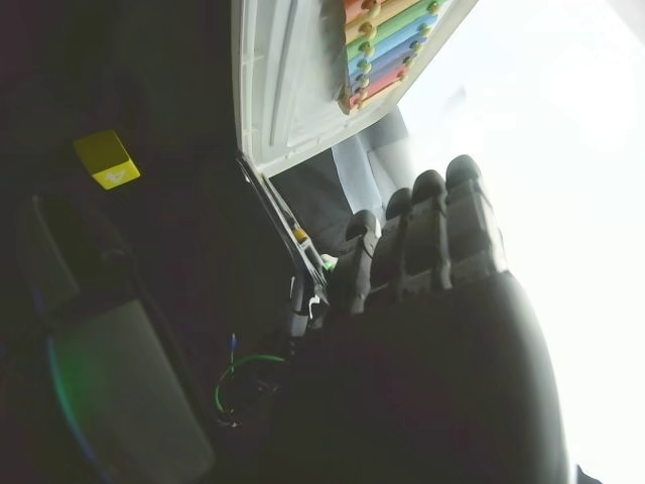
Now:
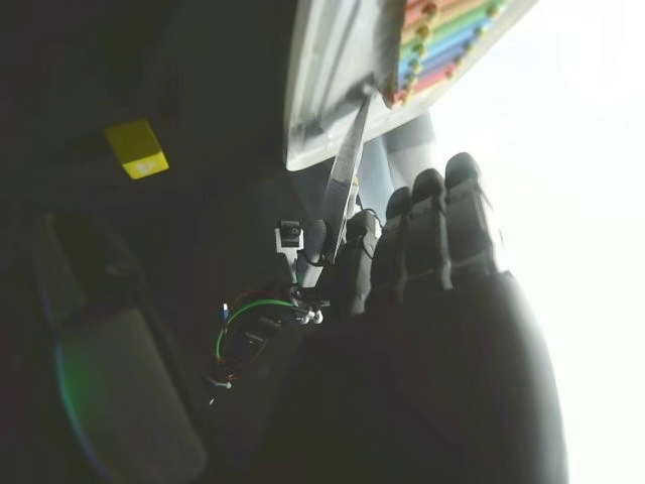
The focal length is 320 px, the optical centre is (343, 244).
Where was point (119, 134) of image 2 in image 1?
[86, 145]
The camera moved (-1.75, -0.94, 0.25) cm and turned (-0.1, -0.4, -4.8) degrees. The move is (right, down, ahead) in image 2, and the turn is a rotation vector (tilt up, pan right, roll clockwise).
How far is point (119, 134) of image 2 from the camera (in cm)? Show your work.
Match in image 1: (86, 145)
Lens distortion: too large to triangulate
Depth by eye ≈ 21.8 cm
